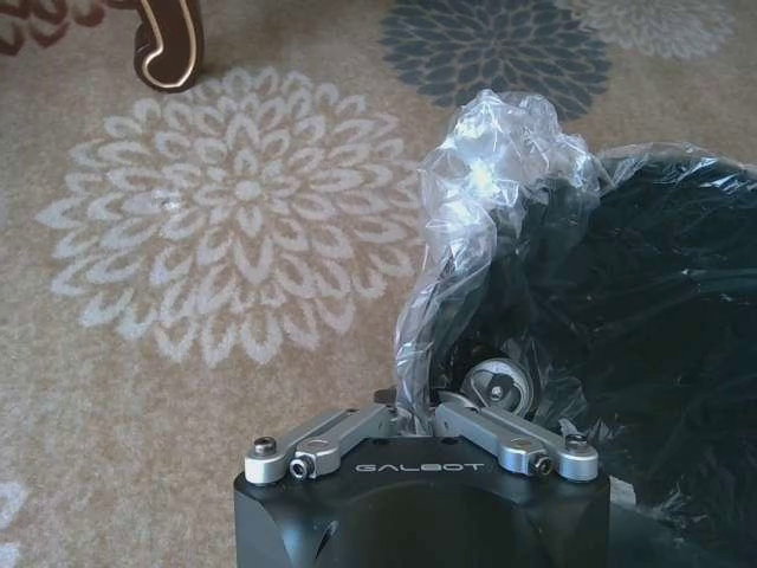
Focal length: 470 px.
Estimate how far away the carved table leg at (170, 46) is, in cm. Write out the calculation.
True span ~ 8.7 cm
Opposite edges: (135, 46), (202, 46)
Span in the image = 202 - 135 = 67 px
Depth = focal length * true span / span in the image = 470 * 8.7 / 67 = 61.0 cm
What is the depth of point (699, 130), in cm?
69.1
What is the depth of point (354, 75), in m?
0.681
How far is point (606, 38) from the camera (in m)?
0.782
